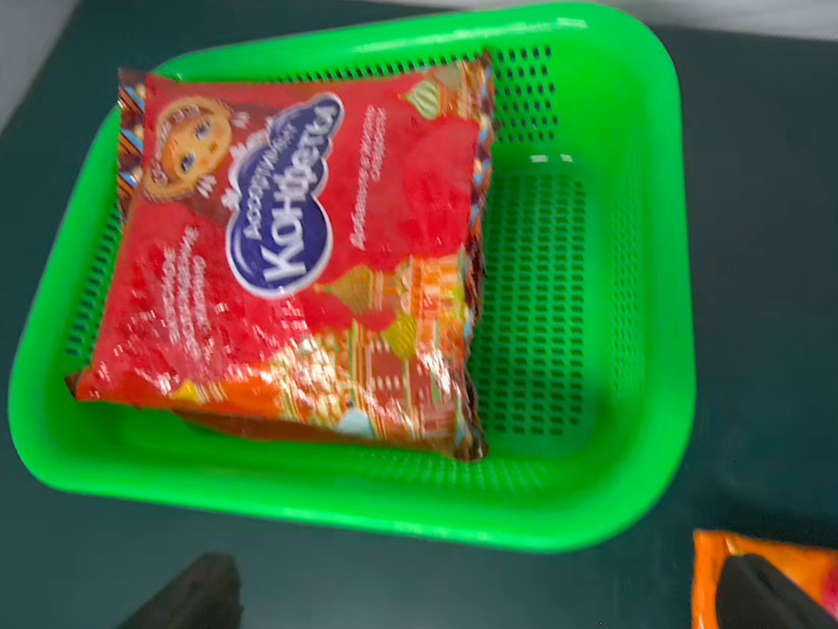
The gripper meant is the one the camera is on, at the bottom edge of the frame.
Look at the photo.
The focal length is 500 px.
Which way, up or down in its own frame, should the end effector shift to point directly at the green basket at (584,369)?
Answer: To aim directly at the green basket at (584,369), the end effector must shift, in its own frame, down.
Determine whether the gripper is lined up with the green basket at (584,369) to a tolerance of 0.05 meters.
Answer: No
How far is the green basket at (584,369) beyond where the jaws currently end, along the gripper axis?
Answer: Depth-wise, along the approach, the green basket at (584,369) lies in front of the fingers by 20.3 centimeters.
